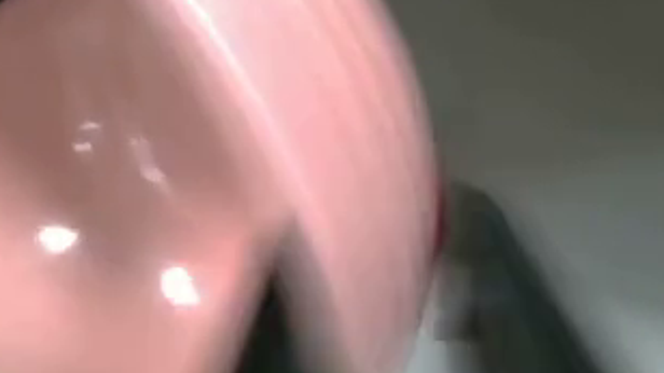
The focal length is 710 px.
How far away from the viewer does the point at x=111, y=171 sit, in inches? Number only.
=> 6.3
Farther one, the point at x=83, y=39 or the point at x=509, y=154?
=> point at x=509, y=154
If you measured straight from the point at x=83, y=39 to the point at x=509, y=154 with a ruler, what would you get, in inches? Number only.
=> 10.2
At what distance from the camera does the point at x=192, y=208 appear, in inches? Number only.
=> 6.2
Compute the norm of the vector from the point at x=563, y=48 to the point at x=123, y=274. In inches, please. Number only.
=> 13.0
